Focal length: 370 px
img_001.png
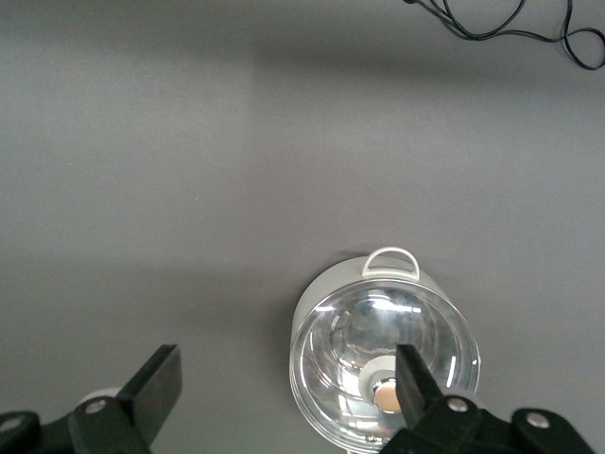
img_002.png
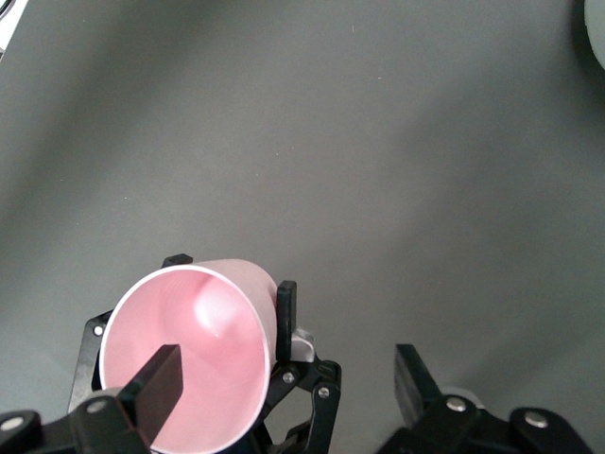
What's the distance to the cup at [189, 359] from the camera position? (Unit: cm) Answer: About 22.3 cm
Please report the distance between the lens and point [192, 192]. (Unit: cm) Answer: About 53.6 cm
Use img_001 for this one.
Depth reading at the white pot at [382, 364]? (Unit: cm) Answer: About 43.0 cm
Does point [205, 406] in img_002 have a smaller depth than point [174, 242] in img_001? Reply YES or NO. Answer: YES
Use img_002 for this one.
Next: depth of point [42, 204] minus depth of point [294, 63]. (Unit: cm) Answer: About 11.6 cm
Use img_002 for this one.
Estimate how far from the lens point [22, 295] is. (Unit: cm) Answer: About 64.5 cm
